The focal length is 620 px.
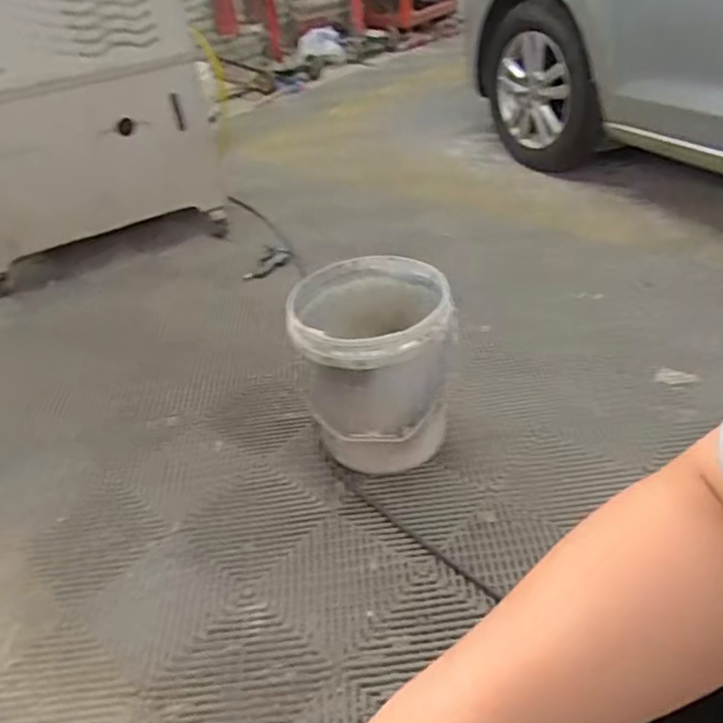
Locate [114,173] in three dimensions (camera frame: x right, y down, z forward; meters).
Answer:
(-0.713, -0.543, 1.804)

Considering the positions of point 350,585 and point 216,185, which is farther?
point 216,185

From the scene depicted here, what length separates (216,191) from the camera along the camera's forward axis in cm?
214.1

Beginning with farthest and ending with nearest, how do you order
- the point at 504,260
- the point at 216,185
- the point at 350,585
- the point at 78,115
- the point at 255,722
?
the point at 216,185, the point at 504,260, the point at 78,115, the point at 350,585, the point at 255,722

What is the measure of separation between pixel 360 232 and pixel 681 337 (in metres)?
1.08

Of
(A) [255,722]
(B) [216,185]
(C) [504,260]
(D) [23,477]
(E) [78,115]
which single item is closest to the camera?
(A) [255,722]

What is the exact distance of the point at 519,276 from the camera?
69.10 inches

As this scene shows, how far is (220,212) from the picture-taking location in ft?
6.58

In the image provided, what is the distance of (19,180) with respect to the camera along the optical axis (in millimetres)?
1664

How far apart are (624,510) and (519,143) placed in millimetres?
2318

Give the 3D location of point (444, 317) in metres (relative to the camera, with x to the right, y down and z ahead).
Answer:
(0.140, -0.074, 1.044)

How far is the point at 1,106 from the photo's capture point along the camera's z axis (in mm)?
1499

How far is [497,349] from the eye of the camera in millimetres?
1492

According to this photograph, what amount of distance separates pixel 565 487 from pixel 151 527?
2.509 ft

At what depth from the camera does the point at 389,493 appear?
1.16 metres

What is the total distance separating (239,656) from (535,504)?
55.7cm

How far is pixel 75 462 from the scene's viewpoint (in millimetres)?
1293

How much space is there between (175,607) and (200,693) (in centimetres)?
15.6

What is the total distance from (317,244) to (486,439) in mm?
1002

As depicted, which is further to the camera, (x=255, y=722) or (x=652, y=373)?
(x=652, y=373)

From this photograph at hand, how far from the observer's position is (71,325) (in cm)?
189.1

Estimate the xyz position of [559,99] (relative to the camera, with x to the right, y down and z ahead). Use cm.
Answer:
(67.6, -89.1, 209.0)

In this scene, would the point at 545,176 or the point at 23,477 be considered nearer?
the point at 23,477
